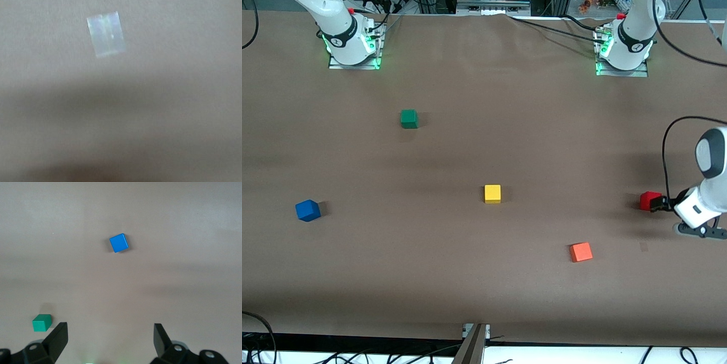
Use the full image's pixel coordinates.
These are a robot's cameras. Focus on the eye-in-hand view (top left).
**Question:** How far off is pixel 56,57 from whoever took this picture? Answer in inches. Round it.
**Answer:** About 10 in from the camera.

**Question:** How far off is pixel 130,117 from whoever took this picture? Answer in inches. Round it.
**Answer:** About 10 in from the camera.

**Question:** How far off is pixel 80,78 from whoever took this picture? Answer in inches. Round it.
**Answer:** About 10 in from the camera.

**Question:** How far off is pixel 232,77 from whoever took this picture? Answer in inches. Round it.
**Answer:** About 10 in from the camera.

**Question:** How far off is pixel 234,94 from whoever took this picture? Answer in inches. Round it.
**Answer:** About 10 in from the camera.

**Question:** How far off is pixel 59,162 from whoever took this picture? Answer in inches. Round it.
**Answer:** About 10 in from the camera.

